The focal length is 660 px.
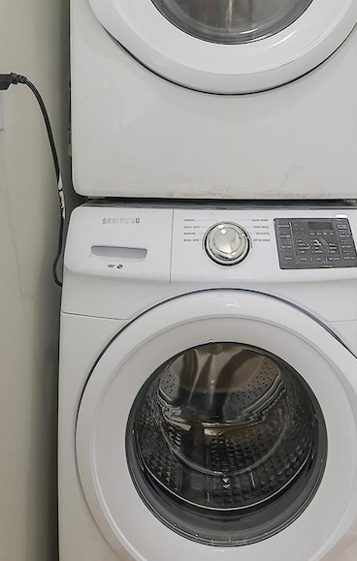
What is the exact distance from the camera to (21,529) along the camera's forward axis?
1273mm

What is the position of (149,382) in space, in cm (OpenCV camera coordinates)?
(-5, 19, 126)

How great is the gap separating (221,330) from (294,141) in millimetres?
381

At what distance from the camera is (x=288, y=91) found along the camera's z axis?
120 cm

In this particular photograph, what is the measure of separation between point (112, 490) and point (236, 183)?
1.95ft

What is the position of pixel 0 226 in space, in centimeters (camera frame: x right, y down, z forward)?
(-29, -9, 109)

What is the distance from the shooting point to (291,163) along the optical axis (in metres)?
1.23

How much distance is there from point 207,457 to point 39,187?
64 centimetres

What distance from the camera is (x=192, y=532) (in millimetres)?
1266

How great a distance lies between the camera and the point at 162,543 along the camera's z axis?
1.23m

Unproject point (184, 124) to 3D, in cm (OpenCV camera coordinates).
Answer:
(1, -29, 122)

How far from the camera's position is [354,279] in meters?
1.16

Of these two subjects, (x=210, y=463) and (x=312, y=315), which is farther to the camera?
(x=210, y=463)

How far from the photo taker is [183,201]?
134cm

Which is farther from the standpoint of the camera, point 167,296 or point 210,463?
point 210,463

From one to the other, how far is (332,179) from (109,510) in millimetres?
721

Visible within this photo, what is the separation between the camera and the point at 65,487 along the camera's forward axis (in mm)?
1255

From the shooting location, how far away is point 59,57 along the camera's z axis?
141 centimetres

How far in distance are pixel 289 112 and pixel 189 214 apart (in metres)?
0.27

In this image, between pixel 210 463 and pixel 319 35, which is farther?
pixel 210 463

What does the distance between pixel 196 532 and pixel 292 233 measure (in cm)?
57
